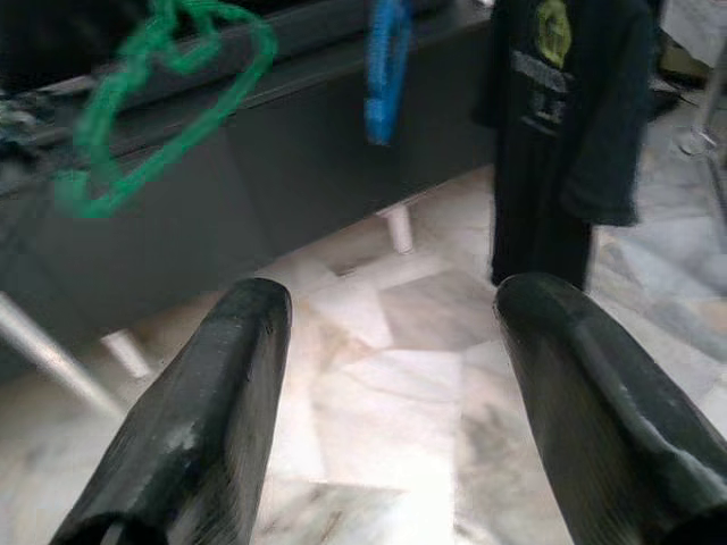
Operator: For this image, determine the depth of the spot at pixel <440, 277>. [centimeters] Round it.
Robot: Depth: 116 centimeters.
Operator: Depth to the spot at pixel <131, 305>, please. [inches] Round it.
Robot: The depth is 35 inches.
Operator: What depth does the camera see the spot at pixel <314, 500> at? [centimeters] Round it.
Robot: Its depth is about 79 centimeters.
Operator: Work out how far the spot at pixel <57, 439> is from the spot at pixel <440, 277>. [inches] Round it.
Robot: approx 36 inches
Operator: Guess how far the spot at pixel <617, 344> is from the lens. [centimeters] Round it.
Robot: It's 7 centimeters away.
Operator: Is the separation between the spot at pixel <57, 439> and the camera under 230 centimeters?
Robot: Yes
